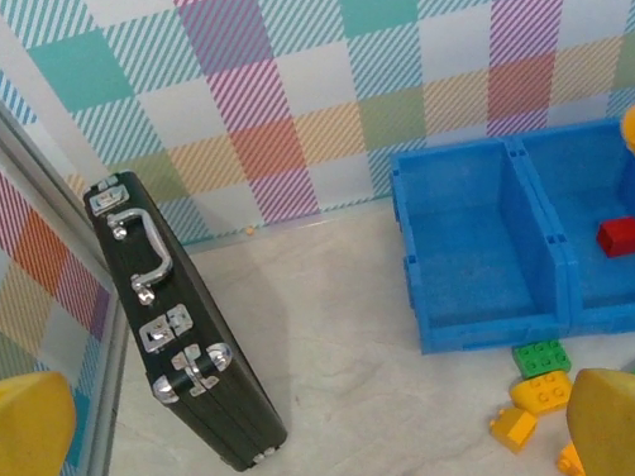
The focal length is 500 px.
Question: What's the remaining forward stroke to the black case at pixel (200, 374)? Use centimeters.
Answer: About 22 cm.

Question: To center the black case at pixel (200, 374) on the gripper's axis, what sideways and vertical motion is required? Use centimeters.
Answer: 9 cm to the left; 20 cm down.

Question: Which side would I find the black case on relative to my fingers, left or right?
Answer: Left.

